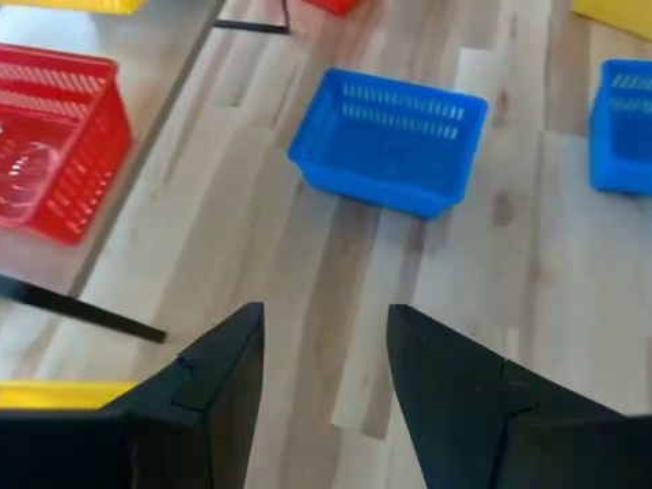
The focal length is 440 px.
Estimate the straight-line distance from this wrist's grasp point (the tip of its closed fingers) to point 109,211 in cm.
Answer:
22.2

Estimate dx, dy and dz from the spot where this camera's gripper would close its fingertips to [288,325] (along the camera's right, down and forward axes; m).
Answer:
(-0.036, 0.052, 0.279)

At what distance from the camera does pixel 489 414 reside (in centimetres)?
6.4

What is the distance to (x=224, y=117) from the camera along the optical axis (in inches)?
19.37

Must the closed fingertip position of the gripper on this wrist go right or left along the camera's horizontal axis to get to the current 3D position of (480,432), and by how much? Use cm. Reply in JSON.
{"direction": "right", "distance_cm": 2.1}

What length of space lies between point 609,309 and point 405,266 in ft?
0.56

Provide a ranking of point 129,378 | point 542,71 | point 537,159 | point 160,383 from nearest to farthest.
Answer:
point 160,383, point 129,378, point 537,159, point 542,71

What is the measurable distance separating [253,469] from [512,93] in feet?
1.48

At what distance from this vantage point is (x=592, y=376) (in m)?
0.36

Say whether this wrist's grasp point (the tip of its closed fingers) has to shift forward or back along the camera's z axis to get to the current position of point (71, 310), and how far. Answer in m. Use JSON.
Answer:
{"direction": "forward", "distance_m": 0.144}

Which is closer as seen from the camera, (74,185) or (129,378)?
(74,185)

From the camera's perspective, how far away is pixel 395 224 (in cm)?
42.6

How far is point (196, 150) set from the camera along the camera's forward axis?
0.47m

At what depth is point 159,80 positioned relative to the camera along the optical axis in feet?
1.04

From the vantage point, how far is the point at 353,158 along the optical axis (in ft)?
1.50

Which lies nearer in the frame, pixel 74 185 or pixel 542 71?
pixel 74 185

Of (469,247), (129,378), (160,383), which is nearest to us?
(160,383)

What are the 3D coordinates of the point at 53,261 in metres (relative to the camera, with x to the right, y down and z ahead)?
(-0.167, 0.010, 0.256)

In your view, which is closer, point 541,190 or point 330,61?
point 541,190

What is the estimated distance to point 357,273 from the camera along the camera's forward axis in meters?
0.41

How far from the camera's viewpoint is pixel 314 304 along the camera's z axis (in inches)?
15.59

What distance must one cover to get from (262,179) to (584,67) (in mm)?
370

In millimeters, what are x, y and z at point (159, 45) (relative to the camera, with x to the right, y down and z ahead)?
(-129, -154, 332)

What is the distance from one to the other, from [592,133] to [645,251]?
122 mm

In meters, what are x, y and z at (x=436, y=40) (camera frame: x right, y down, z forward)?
(0.128, -0.239, 0.525)

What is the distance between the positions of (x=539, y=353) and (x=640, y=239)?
0.14 m

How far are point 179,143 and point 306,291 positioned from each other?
8.89 inches
